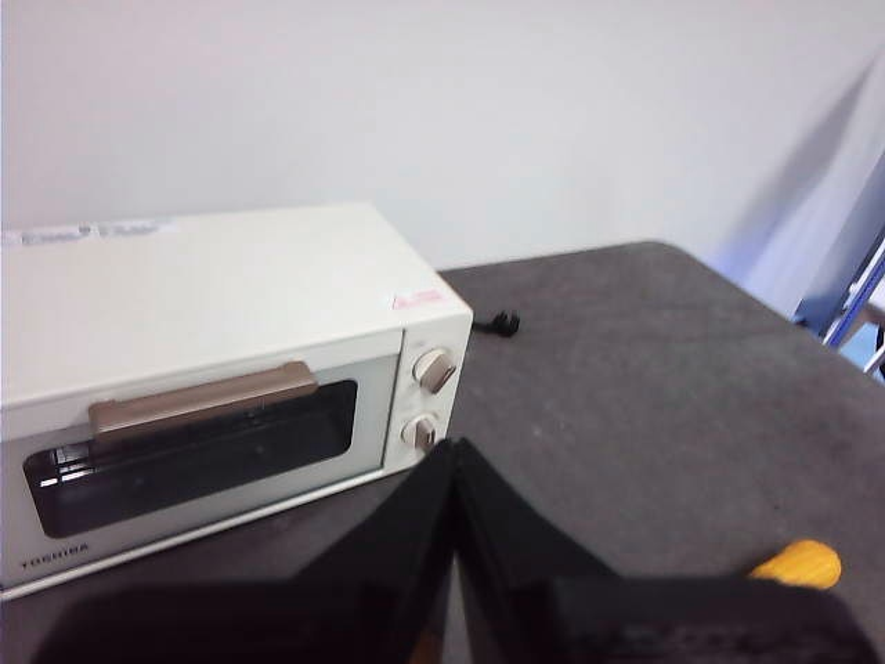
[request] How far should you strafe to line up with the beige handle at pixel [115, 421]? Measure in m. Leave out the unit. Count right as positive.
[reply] -0.198
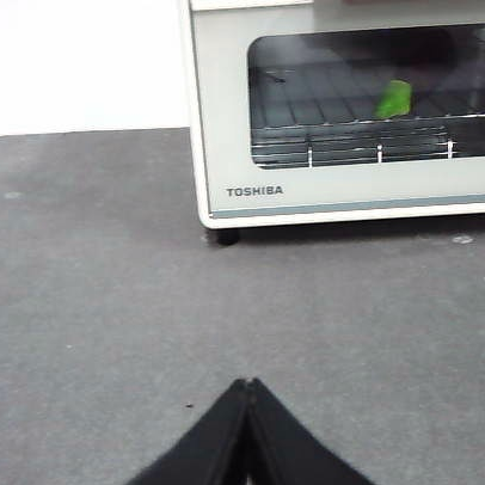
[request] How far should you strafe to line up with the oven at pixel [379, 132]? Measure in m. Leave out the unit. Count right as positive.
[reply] 0.092
